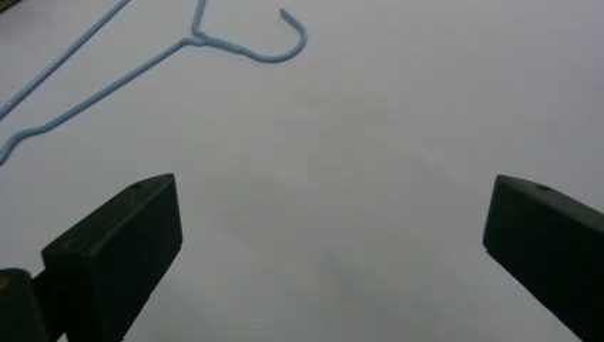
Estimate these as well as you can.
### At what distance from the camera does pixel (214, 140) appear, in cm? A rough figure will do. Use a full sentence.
From the viewpoint of this photo, pixel (214, 140) is 21 centimetres away.

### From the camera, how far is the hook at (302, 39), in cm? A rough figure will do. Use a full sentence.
The camera sees the hook at (302, 39) at a depth of 25 centimetres.

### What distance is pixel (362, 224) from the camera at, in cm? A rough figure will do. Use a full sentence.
The camera is separated from pixel (362, 224) by 17 centimetres.

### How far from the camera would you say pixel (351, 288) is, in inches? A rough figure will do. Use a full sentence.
In camera coordinates, pixel (351, 288) has a depth of 6 inches.

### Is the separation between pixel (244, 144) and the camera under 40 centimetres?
Yes

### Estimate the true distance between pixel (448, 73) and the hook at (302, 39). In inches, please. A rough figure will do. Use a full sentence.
The direct distance between pixel (448, 73) and the hook at (302, 39) works out to 4 inches.

